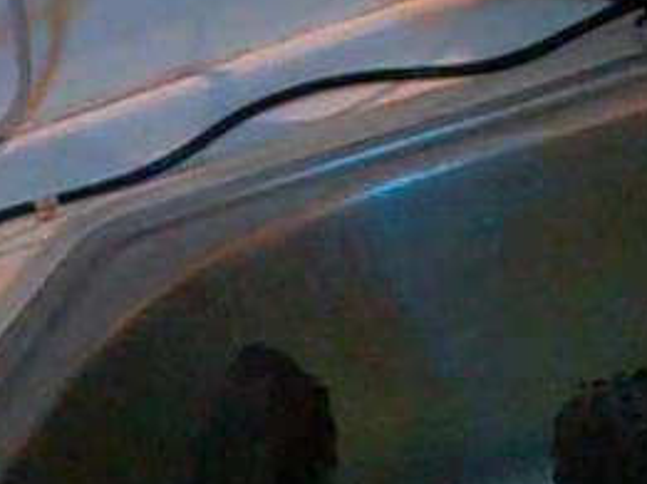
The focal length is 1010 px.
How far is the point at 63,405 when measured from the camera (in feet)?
1.02

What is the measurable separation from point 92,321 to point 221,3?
174mm

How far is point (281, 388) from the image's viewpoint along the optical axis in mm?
92

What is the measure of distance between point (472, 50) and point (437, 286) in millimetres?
115

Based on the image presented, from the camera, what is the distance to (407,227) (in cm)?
37.3

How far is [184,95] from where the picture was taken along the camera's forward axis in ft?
1.53

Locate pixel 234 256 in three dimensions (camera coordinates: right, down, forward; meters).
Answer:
(-0.033, 0.006, 0.371)

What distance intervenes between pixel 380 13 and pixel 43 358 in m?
0.21

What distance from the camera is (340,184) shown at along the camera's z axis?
38.0 centimetres

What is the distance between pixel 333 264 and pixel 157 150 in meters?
0.14

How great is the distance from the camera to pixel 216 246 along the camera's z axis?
1.224 ft

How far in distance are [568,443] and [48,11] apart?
41.4 cm

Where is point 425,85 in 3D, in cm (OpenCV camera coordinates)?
(4.5, -6.8, 43.7)

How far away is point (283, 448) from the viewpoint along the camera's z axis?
84mm

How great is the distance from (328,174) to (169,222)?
68 millimetres

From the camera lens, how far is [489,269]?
1.226ft

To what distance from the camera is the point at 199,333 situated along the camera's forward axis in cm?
35.9

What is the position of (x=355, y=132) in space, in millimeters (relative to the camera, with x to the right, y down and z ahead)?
(14, -45, 422)
